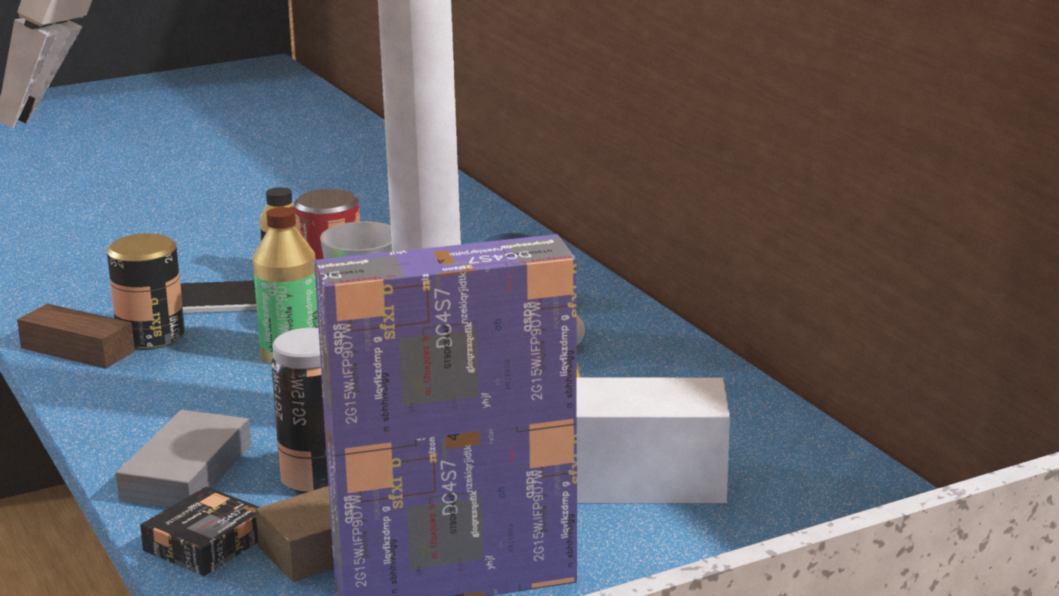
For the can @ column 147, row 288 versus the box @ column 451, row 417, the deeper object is the can.
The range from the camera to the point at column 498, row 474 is 145 cm.
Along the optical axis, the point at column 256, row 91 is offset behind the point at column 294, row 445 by 120 cm.
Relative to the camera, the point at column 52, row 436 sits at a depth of 176 cm.
